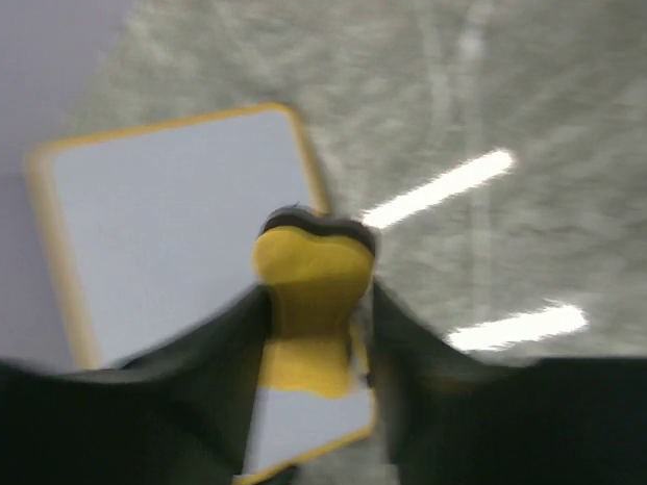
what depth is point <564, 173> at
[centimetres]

25.8 cm.

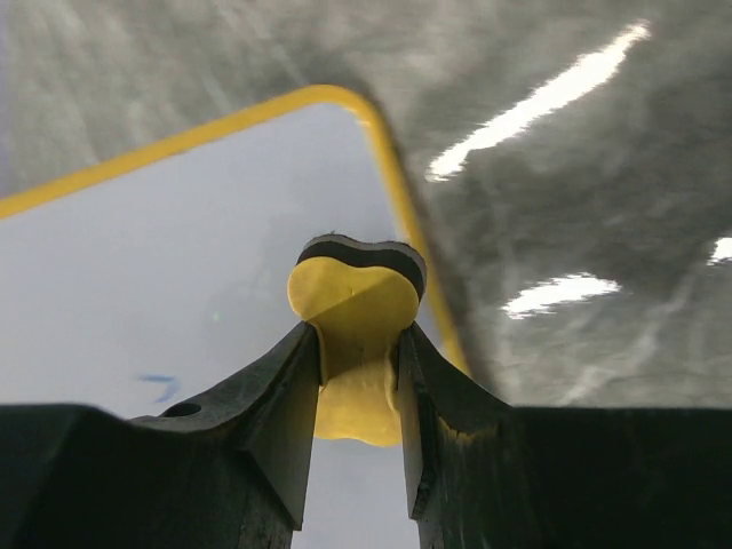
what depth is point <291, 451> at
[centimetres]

9.6 cm.

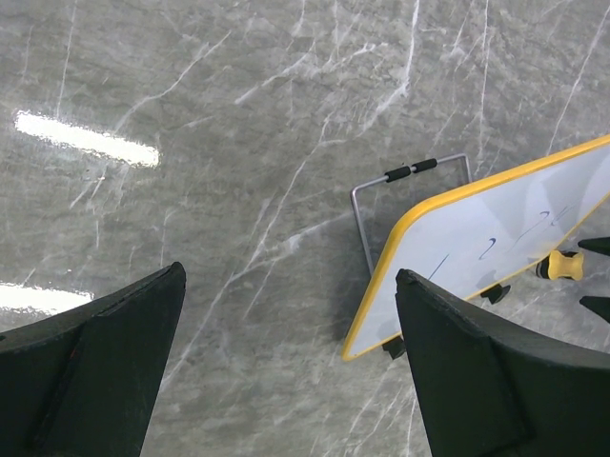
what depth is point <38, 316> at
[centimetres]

26.6 cm.

